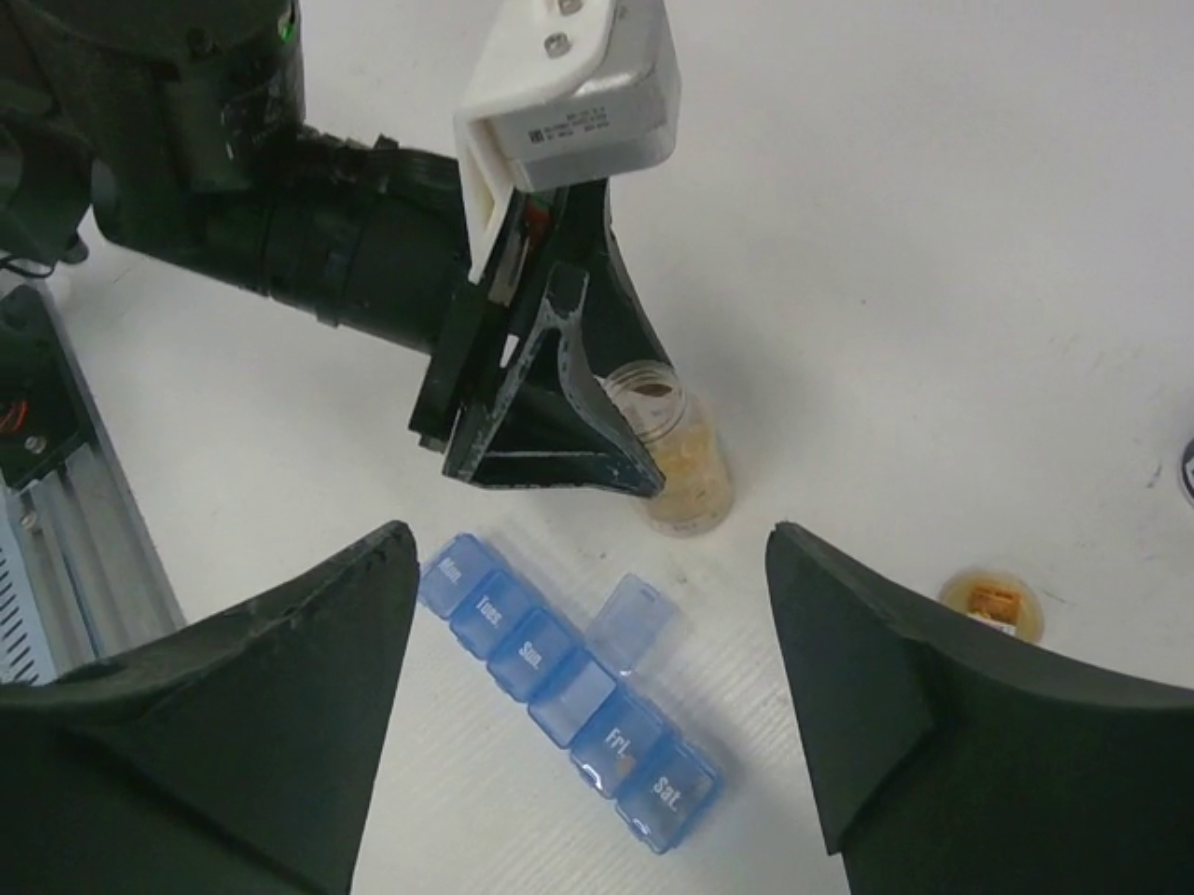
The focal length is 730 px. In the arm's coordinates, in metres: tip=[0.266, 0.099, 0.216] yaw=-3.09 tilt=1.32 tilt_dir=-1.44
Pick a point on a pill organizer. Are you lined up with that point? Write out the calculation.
Pill organizer: pixel (569, 675)
Going straight down, the gripper lands at: (727, 672)
Gap right in the image ≈ -0.068 m
Gap up in the image ≈ -0.001 m
Image right, in the arm's axes = (cos(yaw), sin(yaw)) = (cos(-3.09), sin(-3.09)) = (-0.999, -0.052)
Image up, in the arm's axes = (-sin(yaw), cos(yaw)) = (0.052, -0.999)
Move = gap right · image right + gap up · image up = -0.068 · (-0.999, -0.052) + (-0.001) · (0.052, -0.999) = (0.068, 0.005) m
Goal = tip + move = (0.266, 0.099) + (0.068, 0.005) = (0.334, 0.104) m
Distance to move = √(0.068² + 0.005²) = 0.068 m
Lined up (within 0.02 m)? 0.068 ≥ 0.02, so no
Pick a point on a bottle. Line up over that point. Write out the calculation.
Bottle: pixel (668, 418)
Going straight down, the gripper lands at: (727, 672)
Gap right in the image ≈ -0.005 m
Gap up in the image ≈ 0.082 m
Image right, in the arm's axes = (cos(yaw), sin(yaw)) = (cos(-3.09), sin(-3.09)) = (-0.999, -0.052)
Image up, in the arm's axes = (-sin(yaw), cos(yaw)) = (0.052, -0.999)
Move = gap right · image right + gap up · image up = -0.005 · (-0.999, -0.052) + 0.082 · (0.052, -0.999) = (0.009, -0.082) m
Goal = tip + move = (0.266, 0.099) + (0.009, -0.082) = (0.275, 0.017) m
Distance to move = √(0.009² + (-0.082)²) = 0.082 m
Already lined up (within 0.02 m)? 0.082 ≥ 0.02, so no
